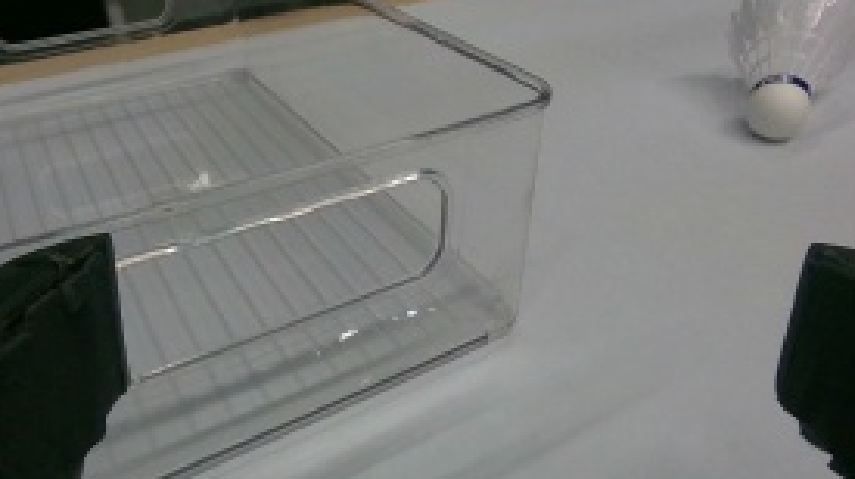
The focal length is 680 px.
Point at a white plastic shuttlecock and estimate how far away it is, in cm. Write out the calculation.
Pixel: (797, 29)
Endpoints: (737, 12), (830, 79)
Size in pixels = √((830 - 737)² + (79 - 12)²) = 115 px
True size ≈ 5.4 cm
Depth = focal length · true size / size in pixels = 680 · 5.4 / 115 = 31.9 cm
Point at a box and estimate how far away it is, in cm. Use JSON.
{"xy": [153, 91], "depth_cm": 36.0}
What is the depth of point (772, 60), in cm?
31.0
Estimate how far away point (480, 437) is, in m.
0.177
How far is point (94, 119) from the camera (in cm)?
33.6
